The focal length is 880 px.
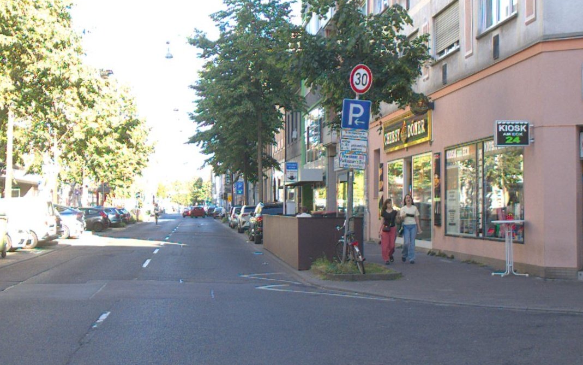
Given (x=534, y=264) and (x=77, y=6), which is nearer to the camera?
(x=534, y=264)

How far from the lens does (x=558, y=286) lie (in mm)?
17116

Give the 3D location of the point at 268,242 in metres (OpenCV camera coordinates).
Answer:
(-0.85, 2.05, 31.81)

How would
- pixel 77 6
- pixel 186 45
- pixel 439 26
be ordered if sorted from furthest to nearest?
pixel 186 45 → pixel 77 6 → pixel 439 26

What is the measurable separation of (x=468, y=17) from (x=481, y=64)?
5.30 ft

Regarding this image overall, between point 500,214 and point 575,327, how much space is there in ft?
28.2

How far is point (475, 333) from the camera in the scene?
37.3 ft

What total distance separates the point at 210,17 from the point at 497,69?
2789 cm

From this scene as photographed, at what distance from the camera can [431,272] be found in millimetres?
20375

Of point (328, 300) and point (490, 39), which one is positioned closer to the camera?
point (328, 300)

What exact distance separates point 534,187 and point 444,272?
2.86m

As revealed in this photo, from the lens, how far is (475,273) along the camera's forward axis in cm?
1972

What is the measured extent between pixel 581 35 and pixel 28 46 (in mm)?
14008

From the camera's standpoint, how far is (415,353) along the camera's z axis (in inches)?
380

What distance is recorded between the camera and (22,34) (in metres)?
23.2

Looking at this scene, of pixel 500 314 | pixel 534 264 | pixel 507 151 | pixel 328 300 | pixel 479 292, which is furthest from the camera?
pixel 507 151

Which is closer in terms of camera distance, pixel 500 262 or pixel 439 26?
pixel 500 262

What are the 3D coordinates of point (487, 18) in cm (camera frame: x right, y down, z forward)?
(478, -381, 2207)

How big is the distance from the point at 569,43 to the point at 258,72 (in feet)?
102

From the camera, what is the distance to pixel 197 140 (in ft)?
192

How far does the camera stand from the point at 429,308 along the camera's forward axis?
14402mm

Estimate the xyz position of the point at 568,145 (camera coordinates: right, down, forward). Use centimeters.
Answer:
(542, -69, 1783)

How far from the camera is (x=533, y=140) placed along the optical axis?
1855 cm
